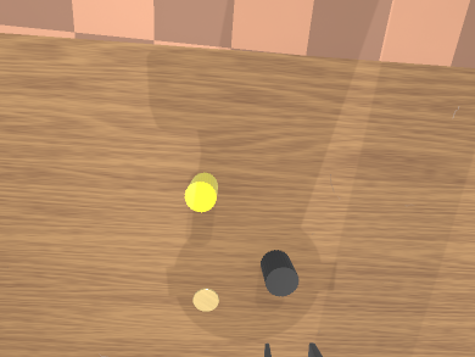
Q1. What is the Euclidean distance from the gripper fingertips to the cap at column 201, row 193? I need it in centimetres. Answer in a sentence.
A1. It's 8.4cm.

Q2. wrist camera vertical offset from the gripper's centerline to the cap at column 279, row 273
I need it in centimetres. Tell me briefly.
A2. About 1.1cm up.

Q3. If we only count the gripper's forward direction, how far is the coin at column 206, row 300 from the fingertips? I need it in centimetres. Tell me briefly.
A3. Looks like 6.6cm.

